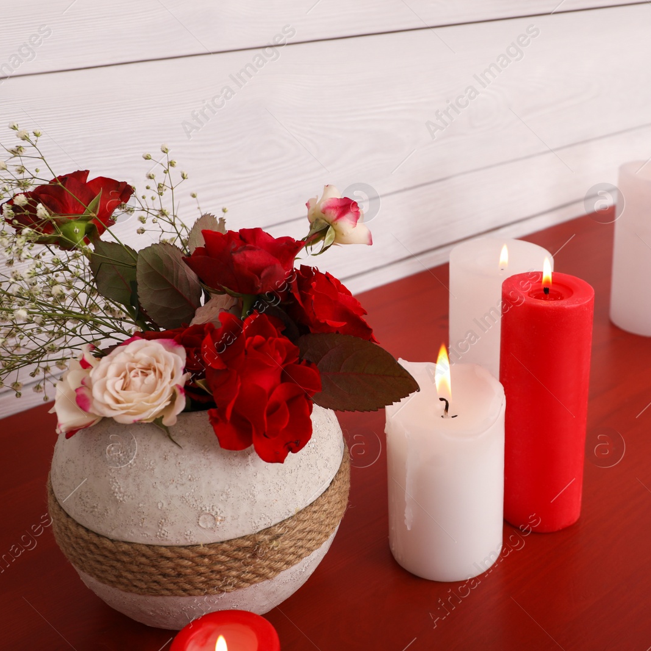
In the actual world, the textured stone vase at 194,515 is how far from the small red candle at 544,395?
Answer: 8.8 inches
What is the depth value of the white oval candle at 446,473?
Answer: 26.3 inches
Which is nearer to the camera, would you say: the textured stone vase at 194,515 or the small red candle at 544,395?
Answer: the textured stone vase
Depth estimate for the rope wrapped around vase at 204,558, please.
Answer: 23.9 inches
